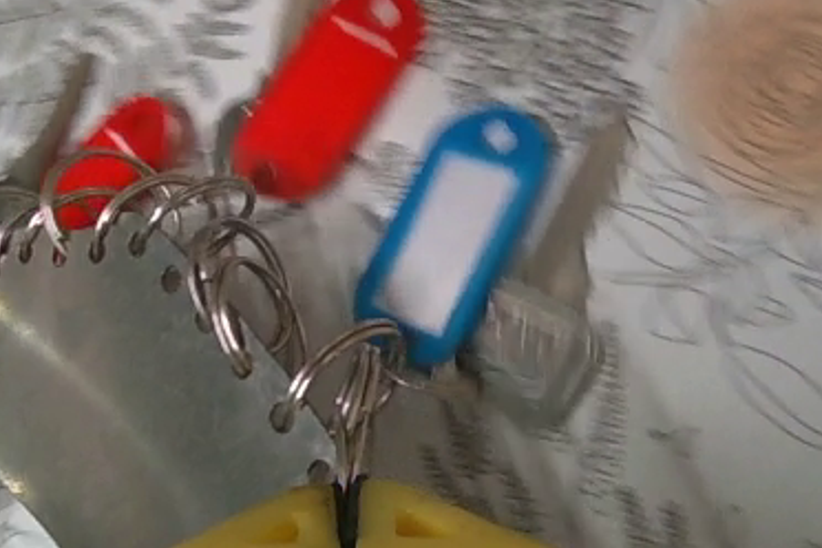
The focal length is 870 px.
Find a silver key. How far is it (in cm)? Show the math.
Position in the image: (535, 352)
Edges: (507, 411), (627, 155)
Apparent size = √((627 − 507)² + (411 − 155)²) = 283 px
Actual size ≈ 4.7 cm
Depth = focal length × actual size ÷ apparent size = 870 × 4.7 ÷ 283 = 14.4 cm
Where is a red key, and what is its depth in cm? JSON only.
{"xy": [146, 127], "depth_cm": 17.6}
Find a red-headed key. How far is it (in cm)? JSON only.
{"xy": [314, 109], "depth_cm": 16.1}
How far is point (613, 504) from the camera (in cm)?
12.8
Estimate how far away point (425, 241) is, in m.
0.144
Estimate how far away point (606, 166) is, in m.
0.144
